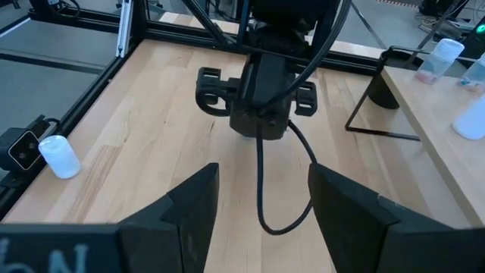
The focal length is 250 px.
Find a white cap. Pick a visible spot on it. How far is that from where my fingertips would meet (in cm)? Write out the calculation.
Where the fingertips would meet: pixel (266, 176), depth ≈ 10.9 cm
White cap: pixel (449, 48), depth ≈ 36.3 cm
Forward = object depth - fingertip depth = 36.3 - 10.9 = 25.4 cm
Right of the fingertips ≈ 29.9 cm
Down from the fingertips ≈ -14.6 cm
Straight-line distance = √(forward² + right² + down²) = √(25.4² + 29.9² + (-14.6)²) = 41.9 cm
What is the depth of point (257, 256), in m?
0.32
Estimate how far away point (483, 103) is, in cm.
28.8
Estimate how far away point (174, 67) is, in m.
0.59
